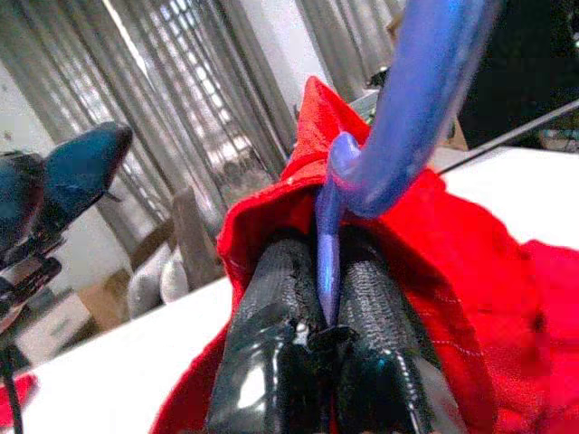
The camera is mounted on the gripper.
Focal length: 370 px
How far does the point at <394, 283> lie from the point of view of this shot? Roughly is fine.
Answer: roughly 69 mm
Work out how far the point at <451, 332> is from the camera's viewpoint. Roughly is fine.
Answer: roughly 91 mm
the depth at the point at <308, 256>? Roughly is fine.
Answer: roughly 75 mm
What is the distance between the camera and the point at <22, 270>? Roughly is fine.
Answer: roughly 191 mm
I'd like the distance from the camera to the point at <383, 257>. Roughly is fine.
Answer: roughly 75 mm
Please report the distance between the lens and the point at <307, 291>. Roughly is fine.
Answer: roughly 65 mm
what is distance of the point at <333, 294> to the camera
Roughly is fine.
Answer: roughly 67 mm
